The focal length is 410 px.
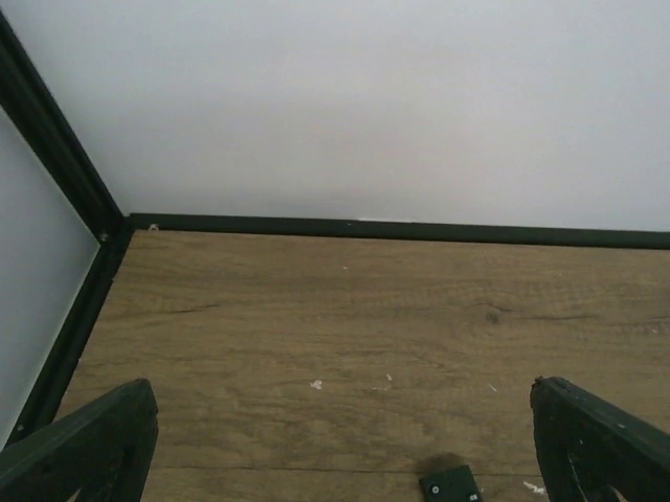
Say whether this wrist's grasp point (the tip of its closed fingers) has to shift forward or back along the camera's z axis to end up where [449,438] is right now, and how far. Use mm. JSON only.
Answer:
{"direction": "forward", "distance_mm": 232}

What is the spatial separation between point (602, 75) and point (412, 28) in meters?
0.165

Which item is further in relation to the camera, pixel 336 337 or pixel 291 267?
pixel 291 267

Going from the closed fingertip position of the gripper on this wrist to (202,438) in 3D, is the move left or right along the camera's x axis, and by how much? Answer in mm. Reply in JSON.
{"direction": "left", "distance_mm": 109}

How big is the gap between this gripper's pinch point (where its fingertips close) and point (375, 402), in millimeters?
266

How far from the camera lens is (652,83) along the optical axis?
1.111 feet

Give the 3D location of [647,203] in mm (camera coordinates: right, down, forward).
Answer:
(343, -57, 451)

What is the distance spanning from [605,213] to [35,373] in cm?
62.0

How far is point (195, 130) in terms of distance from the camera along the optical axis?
388 millimetres

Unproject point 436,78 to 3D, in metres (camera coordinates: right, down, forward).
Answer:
(0.081, -0.147, 0.341)

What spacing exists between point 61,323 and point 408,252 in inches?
14.52

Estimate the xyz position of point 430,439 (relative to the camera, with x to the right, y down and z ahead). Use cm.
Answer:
(7.3, 14.8, 32.6)

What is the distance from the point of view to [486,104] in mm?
358

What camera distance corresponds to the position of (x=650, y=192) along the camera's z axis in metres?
0.439

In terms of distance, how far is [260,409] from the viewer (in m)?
0.338

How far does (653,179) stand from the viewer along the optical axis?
422 mm

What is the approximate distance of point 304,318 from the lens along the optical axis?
390 millimetres

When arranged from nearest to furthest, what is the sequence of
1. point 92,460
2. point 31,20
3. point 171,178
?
point 92,460
point 31,20
point 171,178

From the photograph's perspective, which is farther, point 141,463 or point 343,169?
point 343,169

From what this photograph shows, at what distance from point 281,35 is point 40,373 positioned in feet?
1.176

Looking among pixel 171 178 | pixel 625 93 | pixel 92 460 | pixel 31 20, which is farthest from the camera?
pixel 171 178

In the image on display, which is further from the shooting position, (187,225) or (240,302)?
(187,225)

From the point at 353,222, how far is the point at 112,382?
289 millimetres

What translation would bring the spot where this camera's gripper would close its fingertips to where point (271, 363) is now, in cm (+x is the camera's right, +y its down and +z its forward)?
(-6.0, 6.2, 26.8)

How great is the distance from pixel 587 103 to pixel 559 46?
0.066 m

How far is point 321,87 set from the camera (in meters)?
0.349

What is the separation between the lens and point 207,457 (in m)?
0.315
